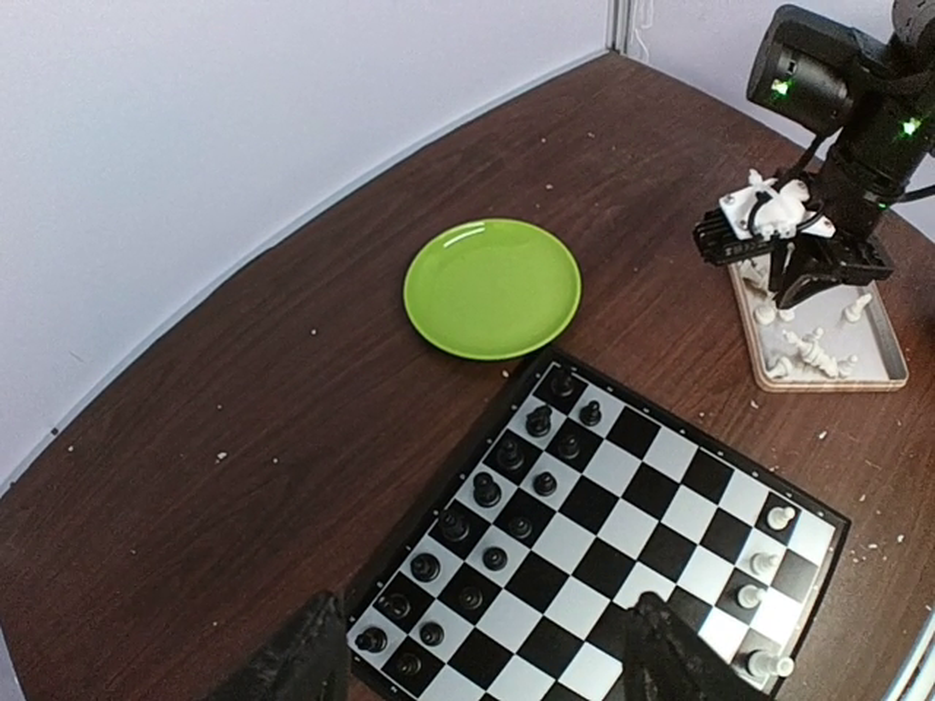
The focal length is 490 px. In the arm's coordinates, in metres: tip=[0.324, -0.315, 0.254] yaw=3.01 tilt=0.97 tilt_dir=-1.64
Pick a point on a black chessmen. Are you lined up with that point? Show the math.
Black chessmen: at (485, 488)
Where the gripper would land if lowered straight down: (516, 628)
Error right in the image ≈ -0.021 m
Error up in the image ≈ 0.094 m
Image right, in the arm's axes = (cos(yaw), sin(yaw)) = (cos(3.01), sin(3.01)) = (-0.991, 0.131)
Image up, in the arm's axes = (-sin(yaw), cos(yaw)) = (-0.131, -0.991)
Move = error right × image right + error up × image up = -0.021 × (-0.991, 0.131) + 0.094 × (-0.131, -0.991) = (0.008, -0.096) m
Target = tip + move = (0.324, -0.315) + (0.008, -0.096) = (0.332, -0.411) m
Length of the move = √(0.008² + (-0.096)²) = 0.096 m
Lined up (within 0.02 m)? 0.096 ≥ 0.02, so no
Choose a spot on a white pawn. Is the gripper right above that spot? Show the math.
White pawn: at (761, 665)
Where the gripper would land if lowered straight down: (516, 628)
Error right in the image ≈ 0.162 m
Error up in the image ≈ -0.042 m
Image right, in the arm's axes = (cos(yaw), sin(yaw)) = (cos(3.01), sin(3.01)) = (-0.991, 0.131)
Image up, in the arm's axes = (-sin(yaw), cos(yaw)) = (-0.131, -0.991)
Move = error right × image right + error up × image up = 0.162 × (-0.991, 0.131) + (-0.042) × (-0.131, -0.991) = (-0.155, 0.063) m
Target = tip + move = (0.324, -0.315) + (-0.155, 0.063) = (0.169, -0.252) m
Length of the move = √((-0.155)² + 0.063²) = 0.167 m
Lined up (within 0.02 m)? 0.167 ≥ 0.02, so no
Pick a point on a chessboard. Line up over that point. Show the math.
Chessboard: at (586, 500)
Where the gripper would land if lowered straight down: (516, 628)
Error right in the image ≈ 0.048 m
Error up in the image ≈ 0.085 m
Image right, in the arm's axes = (cos(yaw), sin(yaw)) = (cos(3.01), sin(3.01)) = (-0.991, 0.131)
Image up, in the arm's axes = (-sin(yaw), cos(yaw)) = (-0.131, -0.991)
Move = error right × image right + error up × image up = 0.048 × (-0.991, 0.131) + 0.085 × (-0.131, -0.991) = (-0.059, -0.078) m
Target = tip + move = (0.324, -0.315) + (-0.059, -0.078) = (0.265, -0.393) m
Length of the move = √((-0.059)² + (-0.078)²) = 0.098 m
Lined up before the move (within 0.02 m)? 0.098 ≥ 0.02, so no
